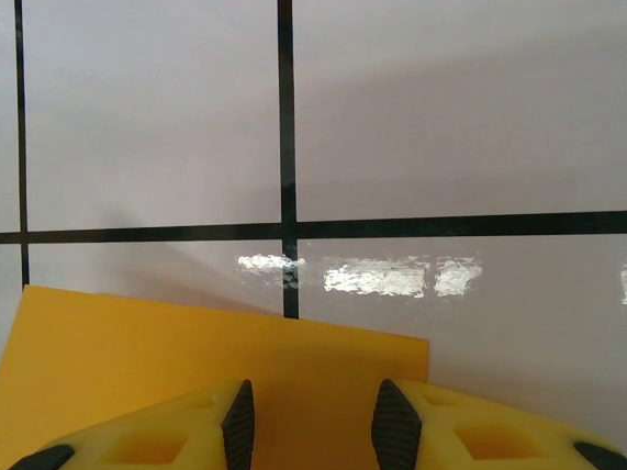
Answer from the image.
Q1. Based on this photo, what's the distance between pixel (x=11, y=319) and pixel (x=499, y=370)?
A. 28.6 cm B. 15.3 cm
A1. B.

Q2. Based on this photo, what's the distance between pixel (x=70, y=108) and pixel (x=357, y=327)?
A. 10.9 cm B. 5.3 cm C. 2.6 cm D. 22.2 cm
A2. A.

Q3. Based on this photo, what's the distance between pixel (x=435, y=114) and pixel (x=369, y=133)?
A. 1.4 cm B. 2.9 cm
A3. A.

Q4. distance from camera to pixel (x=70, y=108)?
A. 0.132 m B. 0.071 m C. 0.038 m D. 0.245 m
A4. A.

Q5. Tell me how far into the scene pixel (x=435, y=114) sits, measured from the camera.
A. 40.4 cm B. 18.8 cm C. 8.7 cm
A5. C.

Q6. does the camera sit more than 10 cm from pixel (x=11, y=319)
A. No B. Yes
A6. B.

